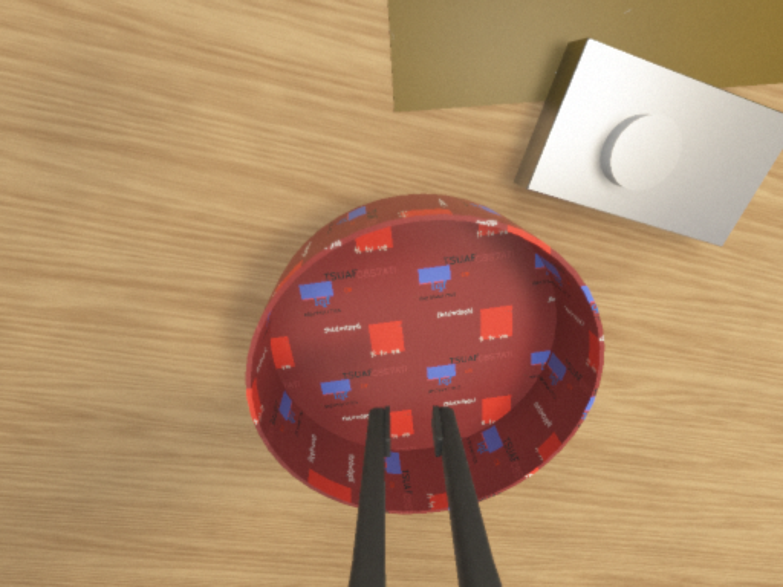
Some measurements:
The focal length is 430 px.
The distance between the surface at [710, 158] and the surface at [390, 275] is 0.135m.
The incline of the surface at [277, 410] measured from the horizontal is 88 deg.
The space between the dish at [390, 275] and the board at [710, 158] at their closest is 0.013m.
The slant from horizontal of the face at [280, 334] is 0 deg.
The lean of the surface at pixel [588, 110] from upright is 90 deg.
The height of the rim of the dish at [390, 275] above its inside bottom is 0.037m.
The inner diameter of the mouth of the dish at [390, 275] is 0.140m.
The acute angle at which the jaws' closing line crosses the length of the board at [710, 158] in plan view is 16 deg.
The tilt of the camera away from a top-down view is 25 deg.
